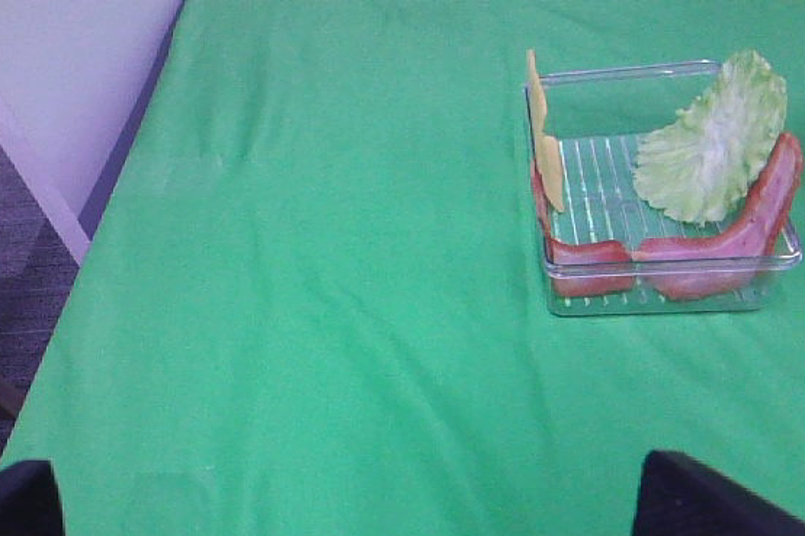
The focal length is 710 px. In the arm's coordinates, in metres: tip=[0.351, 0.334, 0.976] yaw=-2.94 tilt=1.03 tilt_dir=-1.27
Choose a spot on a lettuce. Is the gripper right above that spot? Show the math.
Lettuce: at (696, 166)
Spot straight below the gripper: below the picture
Gap right in the picture ~ 0.197 m
Gap up in the picture ~ 0.319 m
Picture right, in the arm's axes = (cos(yaw), sin(yaw)) = (cos(-2.94), sin(-2.94)) = (-0.980, -0.200)
Picture up, in the arm's axes = (-sin(yaw), cos(yaw)) = (0.200, -0.980)
Move = gap right * picture right + gap up * picture up = 0.197 * (-0.980, -0.200) + 0.319 * (0.200, -0.980) = (-0.129, -0.352) m
Target = tip + move = (0.351, 0.334) + (-0.129, -0.352) = (0.222, -0.018) m
Length of the move = sqrt((-0.129)**2 + (-0.352)**2) = 0.375 m
Lined up (within 0.02 m)? 0.375 >= 0.02, so no
